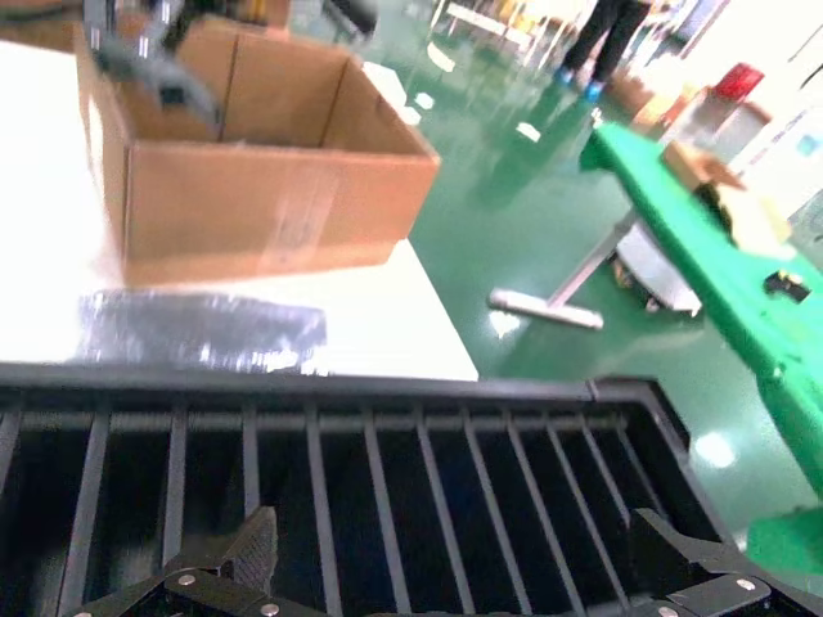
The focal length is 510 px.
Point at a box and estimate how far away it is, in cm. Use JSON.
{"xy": [313, 179], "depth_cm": 47.6}
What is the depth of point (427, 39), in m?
3.67
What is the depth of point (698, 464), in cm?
173.0
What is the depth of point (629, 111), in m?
4.34
